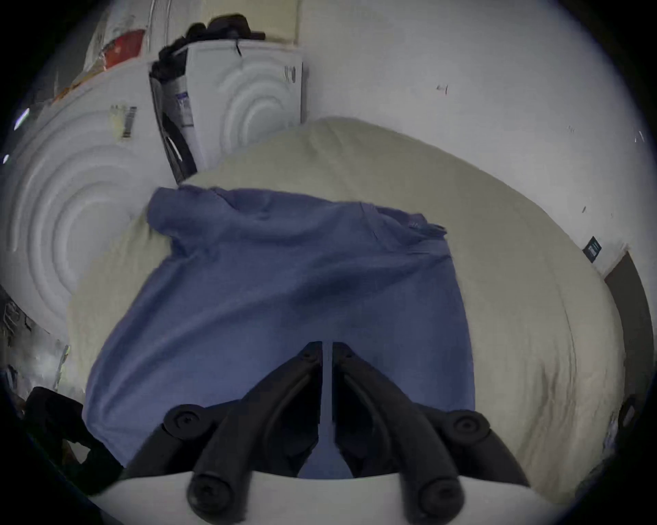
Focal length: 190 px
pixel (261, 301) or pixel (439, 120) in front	Pixel (261, 301).
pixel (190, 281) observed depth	17.3 cm.
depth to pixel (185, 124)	33.8 cm.
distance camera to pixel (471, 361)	14.1 cm.
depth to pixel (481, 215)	31.4 cm.
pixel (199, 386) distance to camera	12.2 cm.
